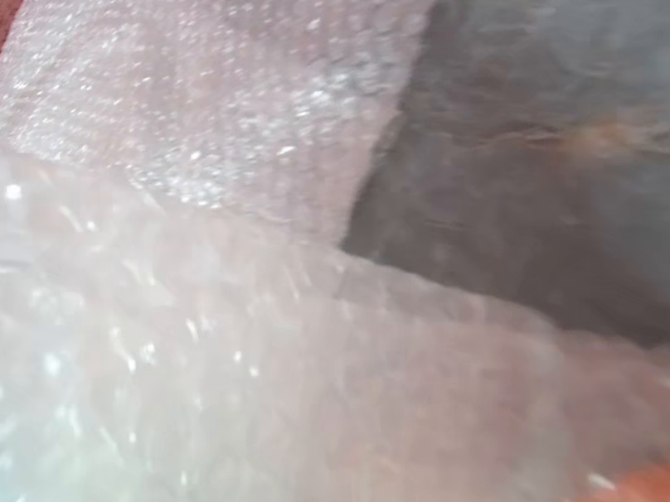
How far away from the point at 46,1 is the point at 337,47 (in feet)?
0.90

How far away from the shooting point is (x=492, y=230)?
16.5 centimetres

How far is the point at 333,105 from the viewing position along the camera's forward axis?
20.4cm

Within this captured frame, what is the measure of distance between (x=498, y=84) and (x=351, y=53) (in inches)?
2.23

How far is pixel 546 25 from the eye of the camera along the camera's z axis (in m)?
0.17

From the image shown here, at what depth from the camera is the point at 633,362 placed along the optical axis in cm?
13.9

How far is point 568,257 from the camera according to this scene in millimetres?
153

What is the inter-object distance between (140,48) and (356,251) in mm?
171

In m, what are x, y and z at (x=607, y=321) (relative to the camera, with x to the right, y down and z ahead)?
(0.062, 0.016, 0.144)

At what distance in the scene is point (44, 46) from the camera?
14.01 inches

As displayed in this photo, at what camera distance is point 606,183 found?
15.3 cm

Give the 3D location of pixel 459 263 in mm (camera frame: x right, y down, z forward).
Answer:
(34, 3, 168)

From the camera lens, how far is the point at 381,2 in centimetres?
20.6

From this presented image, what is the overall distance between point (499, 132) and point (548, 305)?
0.05 metres

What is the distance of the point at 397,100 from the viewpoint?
7.60 inches

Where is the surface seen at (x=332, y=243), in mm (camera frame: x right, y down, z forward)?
(-2, -3, 192)
